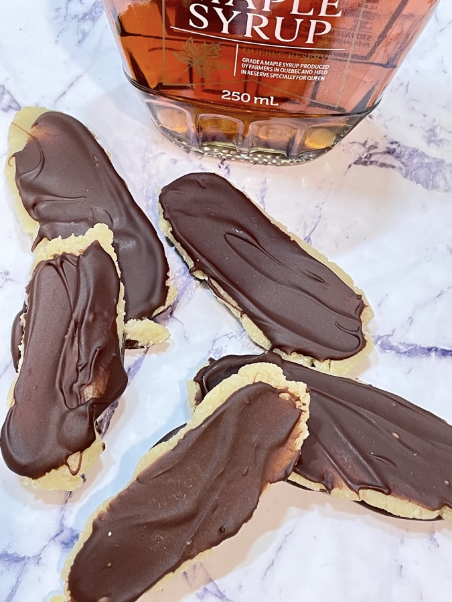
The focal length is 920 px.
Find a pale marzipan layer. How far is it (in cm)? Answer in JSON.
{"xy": [96, 448], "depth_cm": 23.9}
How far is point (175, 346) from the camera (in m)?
0.258
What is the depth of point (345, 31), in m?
0.242
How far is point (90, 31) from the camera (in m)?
0.299
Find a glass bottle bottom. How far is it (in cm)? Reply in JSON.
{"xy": [248, 131], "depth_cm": 27.3}
